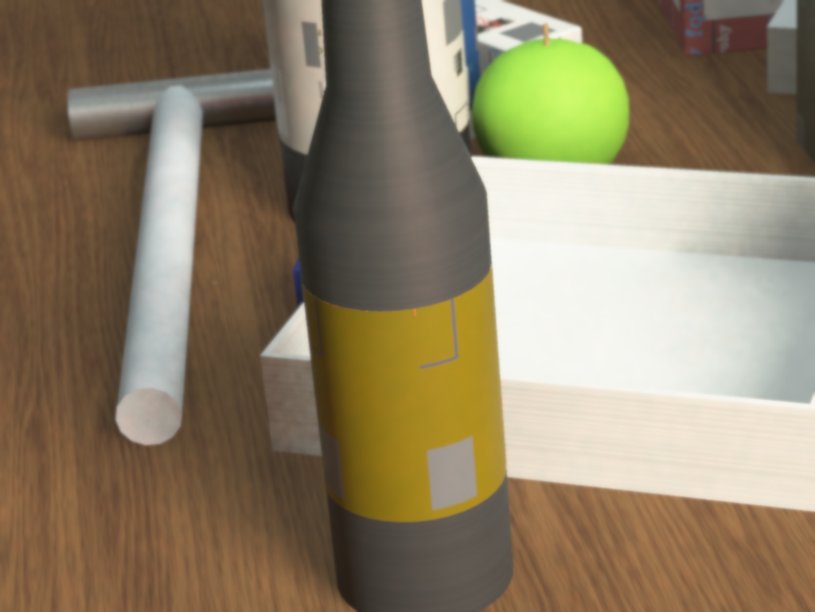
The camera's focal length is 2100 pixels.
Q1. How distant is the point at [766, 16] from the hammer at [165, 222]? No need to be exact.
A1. 15 in

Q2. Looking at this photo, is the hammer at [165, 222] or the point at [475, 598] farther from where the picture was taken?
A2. The hammer at [165, 222]

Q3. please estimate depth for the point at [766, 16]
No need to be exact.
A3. 44 in

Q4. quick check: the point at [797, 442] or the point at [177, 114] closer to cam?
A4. The point at [797, 442]

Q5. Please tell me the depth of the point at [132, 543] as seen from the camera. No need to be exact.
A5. 29 in

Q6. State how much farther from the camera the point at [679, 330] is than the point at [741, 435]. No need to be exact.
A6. 5 in

